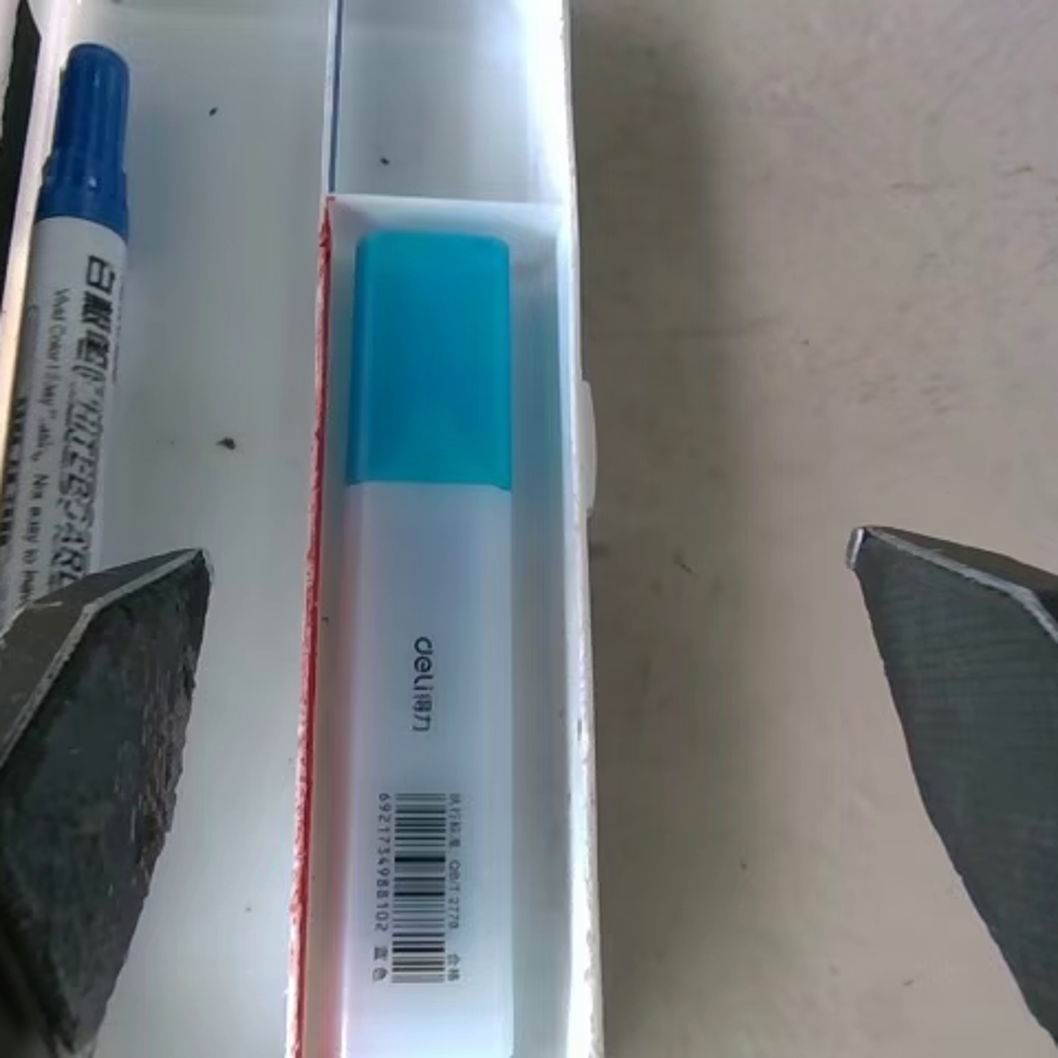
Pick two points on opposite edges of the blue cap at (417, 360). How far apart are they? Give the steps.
Real size ≈ 2.3 cm
Edges: (353, 360), (510, 360)
Size in pixels = 510 - 353 = 157 px
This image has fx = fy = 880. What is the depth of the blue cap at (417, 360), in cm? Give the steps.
Depth = focal length · real size / size in pixels = 880 · 2.3 / 157 = 12.9 cm
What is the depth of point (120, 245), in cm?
13.2
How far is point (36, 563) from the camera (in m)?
0.115
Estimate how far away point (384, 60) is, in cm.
15.0
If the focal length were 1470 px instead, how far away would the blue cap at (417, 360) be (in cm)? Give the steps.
Depth = focal length · real size / size in pixels = 1470 · 2.3 / 157 = 21.5 cm
